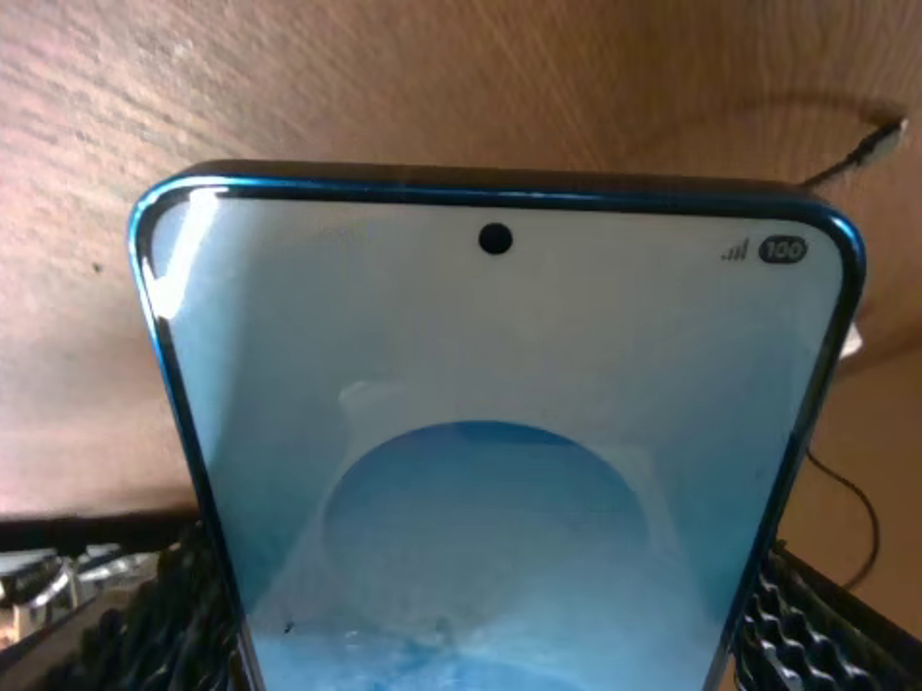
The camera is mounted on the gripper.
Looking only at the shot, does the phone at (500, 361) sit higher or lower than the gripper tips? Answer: higher
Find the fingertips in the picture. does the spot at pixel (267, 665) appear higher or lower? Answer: lower
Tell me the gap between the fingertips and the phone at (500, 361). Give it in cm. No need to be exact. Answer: 4 centimetres
